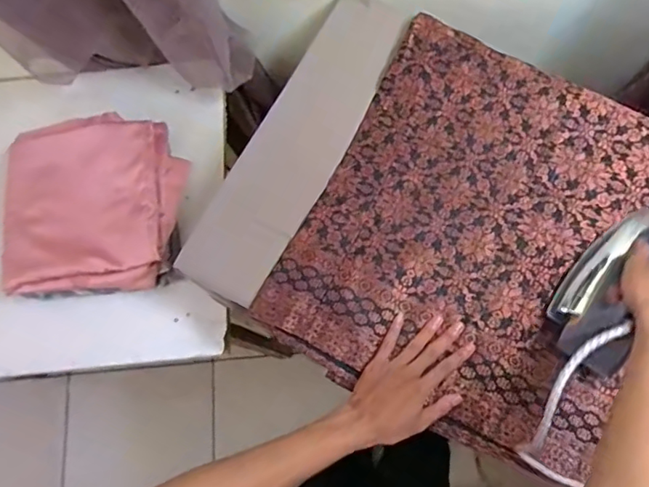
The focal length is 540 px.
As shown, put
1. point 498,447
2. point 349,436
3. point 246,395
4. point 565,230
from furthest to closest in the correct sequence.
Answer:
point 246,395 > point 565,230 > point 498,447 > point 349,436

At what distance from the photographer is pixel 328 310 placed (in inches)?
25.76

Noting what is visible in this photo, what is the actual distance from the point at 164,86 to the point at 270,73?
182mm

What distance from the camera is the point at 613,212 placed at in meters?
0.645

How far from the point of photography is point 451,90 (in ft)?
2.312

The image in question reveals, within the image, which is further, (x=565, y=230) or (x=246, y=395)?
(x=246, y=395)

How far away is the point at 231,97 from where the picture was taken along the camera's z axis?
0.904 meters

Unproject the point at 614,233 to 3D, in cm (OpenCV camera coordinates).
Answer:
(35.7, -1.2, 63.1)

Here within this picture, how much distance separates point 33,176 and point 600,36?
930mm

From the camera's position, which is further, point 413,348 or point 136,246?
point 136,246

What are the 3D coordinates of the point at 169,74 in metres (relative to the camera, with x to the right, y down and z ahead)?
(-0.249, -0.275, 0.912)

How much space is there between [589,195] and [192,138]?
0.646 meters

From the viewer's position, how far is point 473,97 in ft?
2.298

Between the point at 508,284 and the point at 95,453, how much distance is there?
4.207 feet

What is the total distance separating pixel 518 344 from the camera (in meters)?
0.621

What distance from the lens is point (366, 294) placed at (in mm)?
654

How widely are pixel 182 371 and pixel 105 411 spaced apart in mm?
222

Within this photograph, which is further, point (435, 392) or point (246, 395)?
point (246, 395)

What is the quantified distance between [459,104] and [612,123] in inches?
7.91

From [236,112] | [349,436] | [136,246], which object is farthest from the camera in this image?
[236,112]

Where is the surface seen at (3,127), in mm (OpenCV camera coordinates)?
(-570, -207, 1030)

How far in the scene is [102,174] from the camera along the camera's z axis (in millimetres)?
815

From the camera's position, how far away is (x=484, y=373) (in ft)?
2.018
